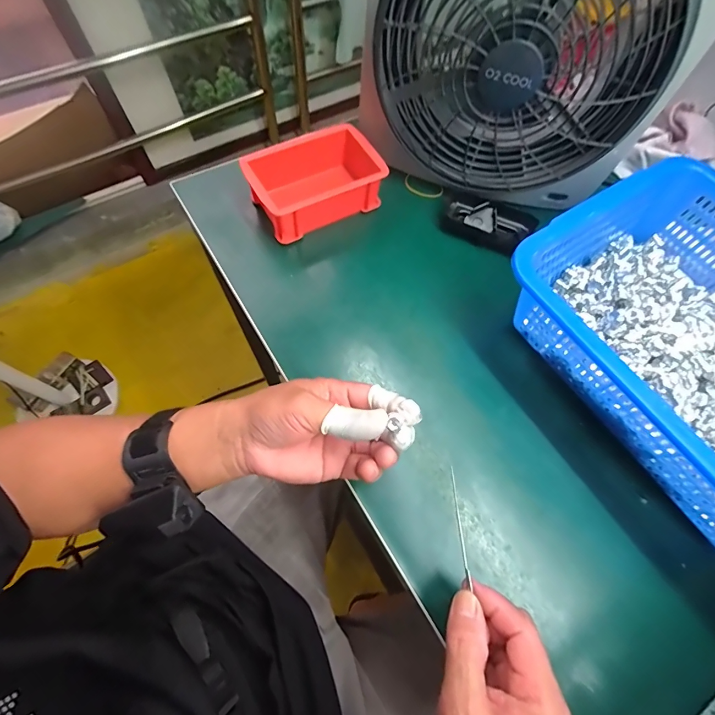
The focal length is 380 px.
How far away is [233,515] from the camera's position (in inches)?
19.04

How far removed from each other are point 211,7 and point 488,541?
1.432 m

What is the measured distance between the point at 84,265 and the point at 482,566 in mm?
1598

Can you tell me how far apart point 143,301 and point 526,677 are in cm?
160.9

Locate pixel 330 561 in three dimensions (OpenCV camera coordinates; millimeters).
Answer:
(-70, 536, 1003)

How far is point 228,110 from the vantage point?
1.291m

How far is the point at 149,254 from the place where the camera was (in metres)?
1.457

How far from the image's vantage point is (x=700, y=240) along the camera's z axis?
16.25 inches

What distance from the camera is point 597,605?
0.316 meters

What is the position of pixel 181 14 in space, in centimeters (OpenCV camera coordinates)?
(-47.5, -92.5, 102.7)

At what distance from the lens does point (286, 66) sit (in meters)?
1.309

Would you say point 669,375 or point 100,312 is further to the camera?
point 100,312

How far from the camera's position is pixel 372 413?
0.904 feet

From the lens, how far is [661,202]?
0.410 meters

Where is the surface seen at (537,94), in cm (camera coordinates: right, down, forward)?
(17.3, -25.2, 36.6)

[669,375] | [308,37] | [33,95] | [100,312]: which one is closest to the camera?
[669,375]

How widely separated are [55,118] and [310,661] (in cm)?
143.2

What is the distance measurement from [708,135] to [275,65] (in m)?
1.295

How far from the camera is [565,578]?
0.321 meters

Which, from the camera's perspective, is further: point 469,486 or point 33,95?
point 33,95

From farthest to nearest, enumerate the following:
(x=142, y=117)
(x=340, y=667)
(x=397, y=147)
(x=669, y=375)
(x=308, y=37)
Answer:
(x=308, y=37)
(x=142, y=117)
(x=397, y=147)
(x=340, y=667)
(x=669, y=375)

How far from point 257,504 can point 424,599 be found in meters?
0.246

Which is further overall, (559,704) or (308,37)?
(308,37)
